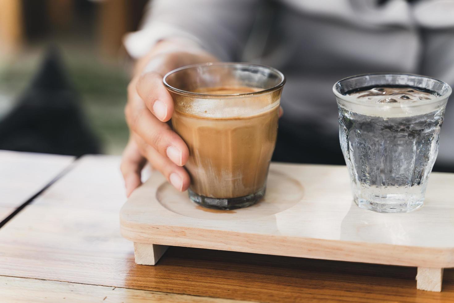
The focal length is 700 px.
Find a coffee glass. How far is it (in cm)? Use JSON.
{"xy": [226, 129], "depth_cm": 43.3}
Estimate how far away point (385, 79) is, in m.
0.460
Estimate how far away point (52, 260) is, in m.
0.442
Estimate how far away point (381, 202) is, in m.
0.438
